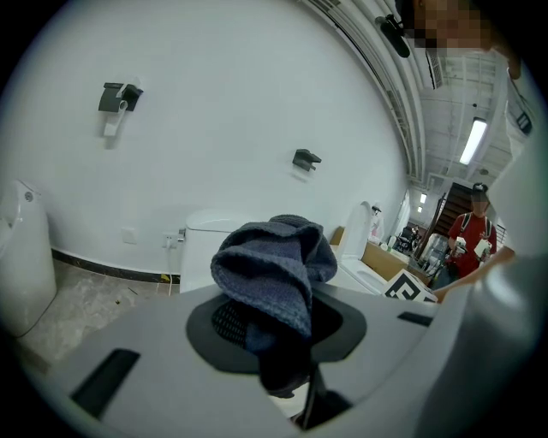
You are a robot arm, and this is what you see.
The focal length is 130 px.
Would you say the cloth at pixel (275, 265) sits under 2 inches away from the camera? nope
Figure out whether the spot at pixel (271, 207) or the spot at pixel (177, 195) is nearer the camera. When the spot at pixel (177, 195) and the spot at pixel (271, 207) are compared by distance to the camera, the closer is the spot at pixel (177, 195).
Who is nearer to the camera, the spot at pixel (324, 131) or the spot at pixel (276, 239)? Comparing how far the spot at pixel (324, 131) and the spot at pixel (276, 239) are from the camera, the nearer is the spot at pixel (276, 239).
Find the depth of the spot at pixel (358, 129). The camera's distance to the spot at pixel (358, 129) comes out to 40.5 inches.
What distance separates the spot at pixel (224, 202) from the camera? The image puts the spot at pixel (224, 202) at a depth of 27.9 inches.
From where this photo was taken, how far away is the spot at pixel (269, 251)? The distance from the camera to the spot at pixel (269, 251) is 3.2 inches.
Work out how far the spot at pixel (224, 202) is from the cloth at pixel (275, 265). In the real scene, the spot at pixel (224, 202) and the cloth at pixel (275, 265) are separated by 27.7 inches, point to point.
